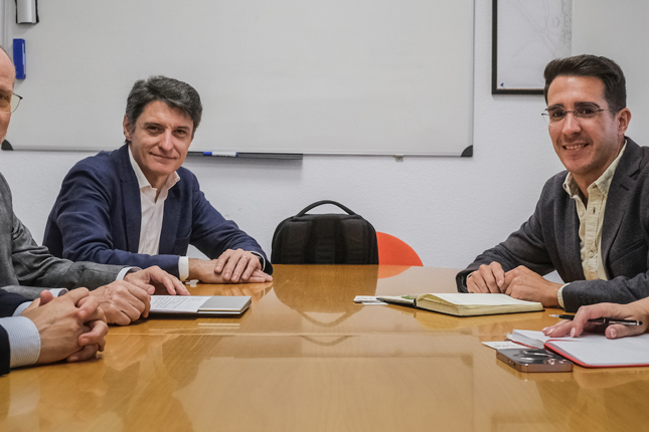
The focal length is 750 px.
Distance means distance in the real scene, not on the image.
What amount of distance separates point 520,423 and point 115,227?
6.77 feet

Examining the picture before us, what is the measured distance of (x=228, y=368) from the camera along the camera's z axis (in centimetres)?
122

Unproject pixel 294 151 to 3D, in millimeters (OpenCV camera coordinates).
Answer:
(-145, -317, 3600)

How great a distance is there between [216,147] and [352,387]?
8.54ft

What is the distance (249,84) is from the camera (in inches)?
141

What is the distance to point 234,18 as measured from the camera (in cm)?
355

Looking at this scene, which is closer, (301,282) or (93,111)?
(301,282)

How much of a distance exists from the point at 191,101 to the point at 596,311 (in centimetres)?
179

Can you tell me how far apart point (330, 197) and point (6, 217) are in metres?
1.66

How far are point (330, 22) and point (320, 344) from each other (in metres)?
2.43

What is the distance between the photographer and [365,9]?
11.6ft

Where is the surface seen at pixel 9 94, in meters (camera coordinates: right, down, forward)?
(-0.95, -0.37, 2.26)

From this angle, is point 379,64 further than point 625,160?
Yes

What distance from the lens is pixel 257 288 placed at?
2240mm

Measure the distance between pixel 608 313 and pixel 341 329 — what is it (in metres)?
0.53

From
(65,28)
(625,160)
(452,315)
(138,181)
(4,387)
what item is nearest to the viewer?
(4,387)

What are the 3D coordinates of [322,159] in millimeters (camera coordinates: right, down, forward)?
(-8, -279, 3610)

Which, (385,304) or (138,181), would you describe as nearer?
(385,304)

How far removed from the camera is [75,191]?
102 inches

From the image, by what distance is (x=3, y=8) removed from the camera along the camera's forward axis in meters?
3.53

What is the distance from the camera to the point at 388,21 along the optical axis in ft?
11.6

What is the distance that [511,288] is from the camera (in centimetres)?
202

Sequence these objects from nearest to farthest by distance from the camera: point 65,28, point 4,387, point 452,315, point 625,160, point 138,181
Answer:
point 4,387, point 452,315, point 625,160, point 138,181, point 65,28
